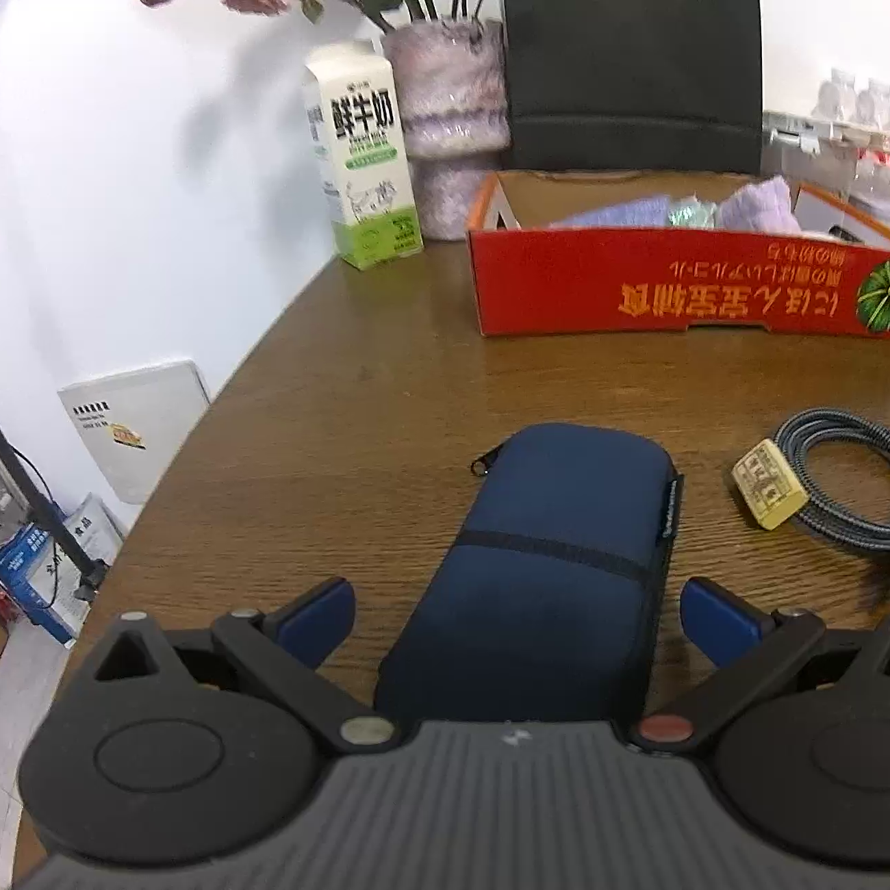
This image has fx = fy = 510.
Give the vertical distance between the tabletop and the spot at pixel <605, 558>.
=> 3.1 cm.
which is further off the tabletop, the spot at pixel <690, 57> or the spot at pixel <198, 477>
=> The spot at pixel <690, 57>.
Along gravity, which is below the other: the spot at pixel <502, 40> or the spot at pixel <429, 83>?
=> The spot at pixel <429, 83>.
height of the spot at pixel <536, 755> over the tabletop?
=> 8.9 cm.
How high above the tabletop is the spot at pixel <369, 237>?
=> 3.1 cm.
